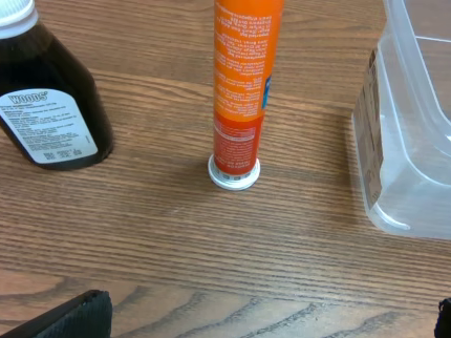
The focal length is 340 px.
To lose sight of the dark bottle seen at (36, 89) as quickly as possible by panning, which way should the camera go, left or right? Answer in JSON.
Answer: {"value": "right"}
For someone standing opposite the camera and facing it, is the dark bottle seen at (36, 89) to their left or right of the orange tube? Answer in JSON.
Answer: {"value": "right"}
